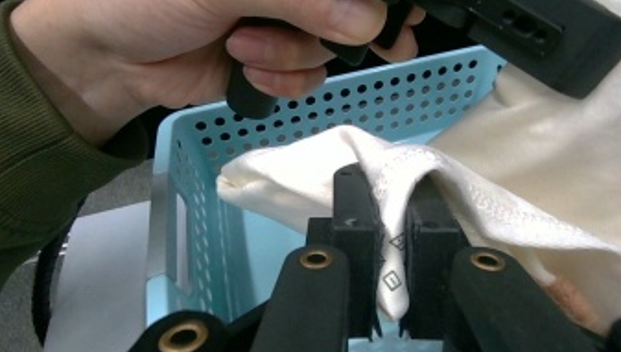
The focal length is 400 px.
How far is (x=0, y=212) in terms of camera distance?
7.29 inches

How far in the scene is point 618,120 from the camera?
87mm

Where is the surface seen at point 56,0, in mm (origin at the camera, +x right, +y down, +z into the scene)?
(-98, -68, 159)

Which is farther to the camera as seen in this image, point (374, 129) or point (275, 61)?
point (374, 129)

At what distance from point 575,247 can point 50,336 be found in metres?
0.338

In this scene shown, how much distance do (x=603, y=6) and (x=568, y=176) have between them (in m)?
0.050

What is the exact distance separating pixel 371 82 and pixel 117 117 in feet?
0.676

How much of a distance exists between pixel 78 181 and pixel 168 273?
0.066 metres

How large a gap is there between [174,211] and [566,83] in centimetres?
22.7

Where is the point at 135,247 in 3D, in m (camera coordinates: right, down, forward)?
(-0.144, 0.059, 0.342)

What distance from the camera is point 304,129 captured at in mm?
351

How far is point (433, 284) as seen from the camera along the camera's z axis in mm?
76

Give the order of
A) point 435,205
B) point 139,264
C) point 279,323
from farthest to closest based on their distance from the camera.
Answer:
point 139,264 → point 435,205 → point 279,323

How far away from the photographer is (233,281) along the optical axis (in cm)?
30.9

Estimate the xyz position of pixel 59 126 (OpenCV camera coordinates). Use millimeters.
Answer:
(-108, -22, 179)

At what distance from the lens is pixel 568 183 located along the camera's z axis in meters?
0.098

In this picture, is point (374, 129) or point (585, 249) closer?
point (585, 249)

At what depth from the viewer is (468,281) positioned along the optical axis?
0.063 meters

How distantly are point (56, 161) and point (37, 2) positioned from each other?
0.218ft

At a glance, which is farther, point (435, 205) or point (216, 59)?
point (216, 59)

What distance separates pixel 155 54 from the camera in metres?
0.167

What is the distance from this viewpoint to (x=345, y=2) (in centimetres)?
12.2

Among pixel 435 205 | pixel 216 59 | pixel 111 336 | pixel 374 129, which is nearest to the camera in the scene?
pixel 435 205
